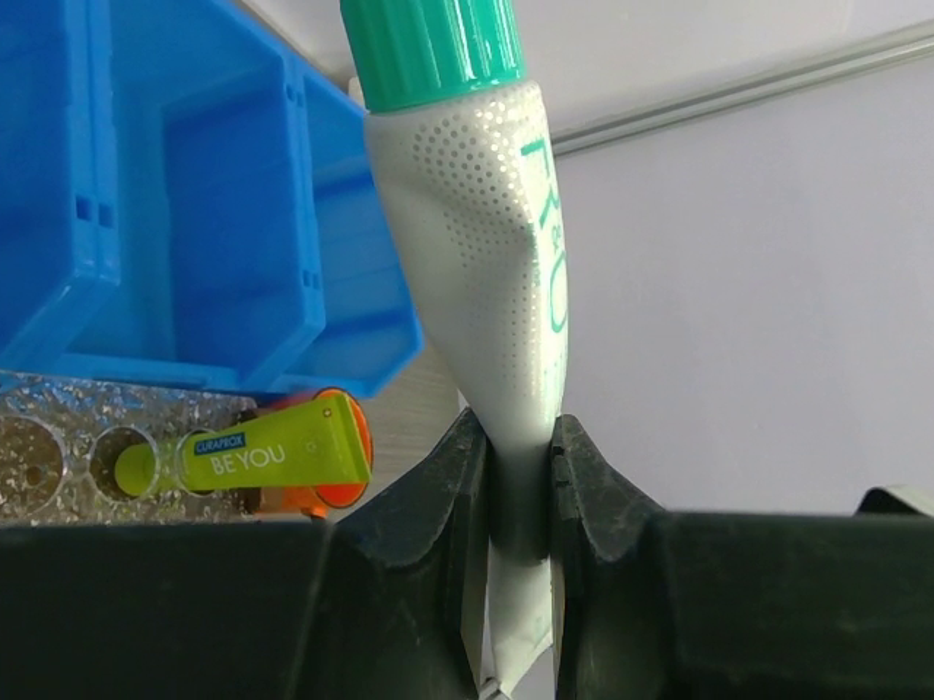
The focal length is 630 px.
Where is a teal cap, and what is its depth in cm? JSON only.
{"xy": [434, 47], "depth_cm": 8.9}
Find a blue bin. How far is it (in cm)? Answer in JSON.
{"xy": [151, 247], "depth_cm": 43.6}
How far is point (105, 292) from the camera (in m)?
0.283
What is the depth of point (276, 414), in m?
0.311
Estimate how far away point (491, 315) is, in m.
0.107
